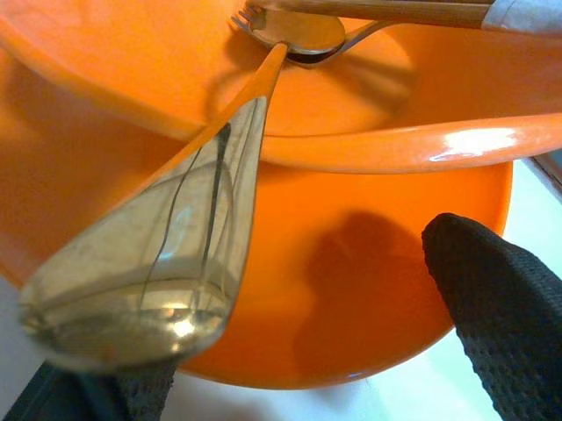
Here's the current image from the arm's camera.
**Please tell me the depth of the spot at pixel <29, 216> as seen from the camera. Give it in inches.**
The spot at pixel <29, 216> has a depth from the camera of 3.6 inches.

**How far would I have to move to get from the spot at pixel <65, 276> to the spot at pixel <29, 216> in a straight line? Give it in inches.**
The spot at pixel <65, 276> and the spot at pixel <29, 216> sit about 2.0 inches from each other.

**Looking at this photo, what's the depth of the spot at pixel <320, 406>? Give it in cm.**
In this image, the depth of the spot at pixel <320, 406> is roughly 11.0 centimeters.

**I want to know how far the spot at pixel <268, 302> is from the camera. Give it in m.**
The spot at pixel <268, 302> appears at a camera distance of 0.099 meters.

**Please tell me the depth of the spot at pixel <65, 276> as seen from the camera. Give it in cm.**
The camera is separated from the spot at pixel <65, 276> by 5.2 centimeters.

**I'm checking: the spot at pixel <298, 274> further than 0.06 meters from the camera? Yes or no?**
Yes

